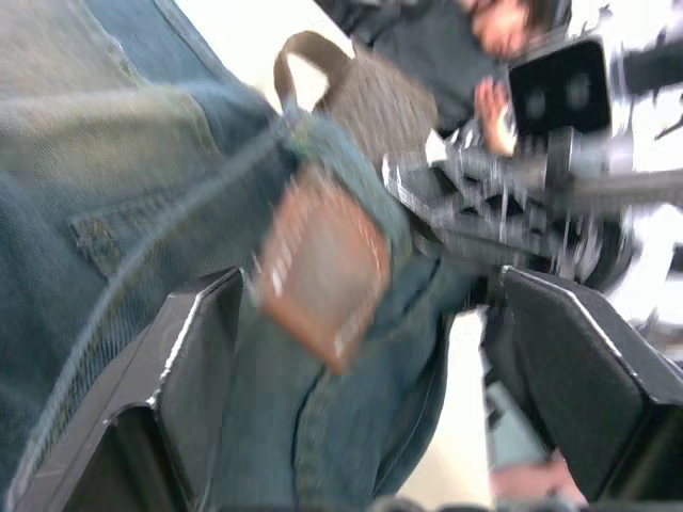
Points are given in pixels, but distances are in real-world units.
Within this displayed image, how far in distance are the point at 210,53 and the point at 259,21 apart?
107mm

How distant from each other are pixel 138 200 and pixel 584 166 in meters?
0.16

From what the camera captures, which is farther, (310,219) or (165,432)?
(310,219)

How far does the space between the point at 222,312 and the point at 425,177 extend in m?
0.06

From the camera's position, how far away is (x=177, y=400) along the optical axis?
0.06m

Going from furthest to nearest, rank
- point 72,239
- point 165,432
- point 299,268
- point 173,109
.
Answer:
point 173,109 → point 72,239 → point 299,268 → point 165,432

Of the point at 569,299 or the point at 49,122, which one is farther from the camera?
the point at 49,122

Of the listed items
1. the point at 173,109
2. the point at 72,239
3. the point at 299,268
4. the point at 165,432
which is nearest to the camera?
the point at 165,432

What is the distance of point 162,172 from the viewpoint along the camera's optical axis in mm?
176

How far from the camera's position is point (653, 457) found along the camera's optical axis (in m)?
0.06

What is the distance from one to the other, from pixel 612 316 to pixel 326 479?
0.388 ft

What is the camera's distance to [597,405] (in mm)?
67

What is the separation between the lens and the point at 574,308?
0.07 metres

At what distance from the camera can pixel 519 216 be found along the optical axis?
4.80 inches

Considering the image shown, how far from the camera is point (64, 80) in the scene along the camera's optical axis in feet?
0.56

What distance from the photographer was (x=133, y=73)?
0.664ft

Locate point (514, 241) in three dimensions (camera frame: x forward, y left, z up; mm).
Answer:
(121, -50, 3)

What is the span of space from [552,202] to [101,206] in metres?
0.15

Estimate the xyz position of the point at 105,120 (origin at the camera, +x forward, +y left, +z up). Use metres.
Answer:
(0.167, 0.094, 0.052)

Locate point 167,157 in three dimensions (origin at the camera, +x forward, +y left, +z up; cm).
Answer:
(18.1, 7.5, 4.1)

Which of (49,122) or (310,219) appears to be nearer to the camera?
(310,219)

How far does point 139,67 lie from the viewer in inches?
8.19

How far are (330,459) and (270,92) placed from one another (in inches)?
9.65
